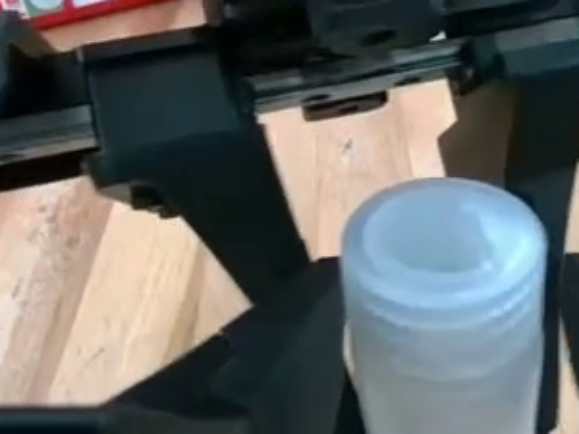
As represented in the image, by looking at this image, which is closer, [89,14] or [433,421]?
[433,421]

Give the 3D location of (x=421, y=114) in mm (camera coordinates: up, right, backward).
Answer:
(57, 74, -339)

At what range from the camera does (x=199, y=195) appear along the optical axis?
10.8 cm

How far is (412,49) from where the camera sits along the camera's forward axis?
0.376 feet

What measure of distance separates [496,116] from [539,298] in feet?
0.12

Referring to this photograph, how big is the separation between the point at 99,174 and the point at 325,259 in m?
0.04

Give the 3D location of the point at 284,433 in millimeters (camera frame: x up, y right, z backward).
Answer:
(-23, 0, -70)

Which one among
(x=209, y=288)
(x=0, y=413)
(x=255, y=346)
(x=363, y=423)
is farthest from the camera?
(x=209, y=288)

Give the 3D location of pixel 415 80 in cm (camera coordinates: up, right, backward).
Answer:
(2.9, 2.7, -12.8)

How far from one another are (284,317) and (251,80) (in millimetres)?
52

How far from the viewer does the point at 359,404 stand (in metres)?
0.12

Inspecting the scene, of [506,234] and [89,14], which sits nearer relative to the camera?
[506,234]

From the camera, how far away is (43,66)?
0.11 metres

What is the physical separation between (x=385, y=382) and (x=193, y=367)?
44mm

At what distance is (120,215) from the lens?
0.30 meters

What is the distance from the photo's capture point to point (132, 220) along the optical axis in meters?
0.30

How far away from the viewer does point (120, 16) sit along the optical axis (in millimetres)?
431

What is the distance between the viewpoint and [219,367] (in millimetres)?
68

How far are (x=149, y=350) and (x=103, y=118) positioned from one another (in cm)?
16.1

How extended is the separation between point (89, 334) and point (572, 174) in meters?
0.20

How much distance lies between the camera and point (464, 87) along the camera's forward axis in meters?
0.13

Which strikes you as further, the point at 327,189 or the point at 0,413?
the point at 327,189

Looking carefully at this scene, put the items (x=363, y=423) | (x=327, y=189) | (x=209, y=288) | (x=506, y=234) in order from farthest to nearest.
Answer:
(x=327, y=189), (x=209, y=288), (x=363, y=423), (x=506, y=234)
